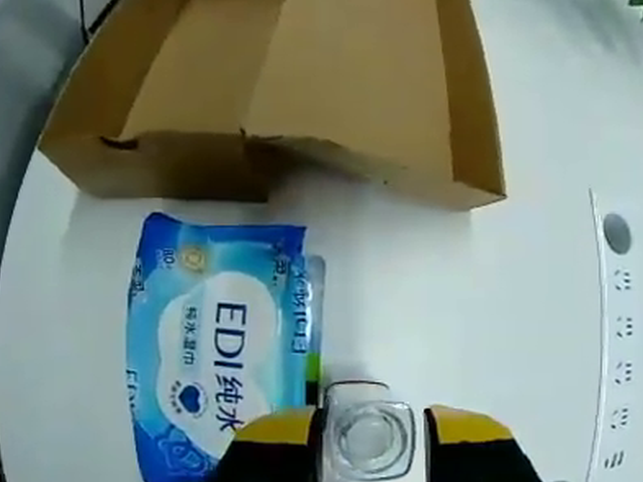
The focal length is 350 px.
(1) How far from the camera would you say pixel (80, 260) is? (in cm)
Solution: 23.6
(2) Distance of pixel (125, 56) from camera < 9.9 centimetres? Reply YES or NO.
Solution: NO
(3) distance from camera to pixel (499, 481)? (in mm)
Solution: 56
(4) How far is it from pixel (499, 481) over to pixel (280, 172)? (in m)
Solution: 0.231
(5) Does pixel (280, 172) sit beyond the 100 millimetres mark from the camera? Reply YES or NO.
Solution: YES
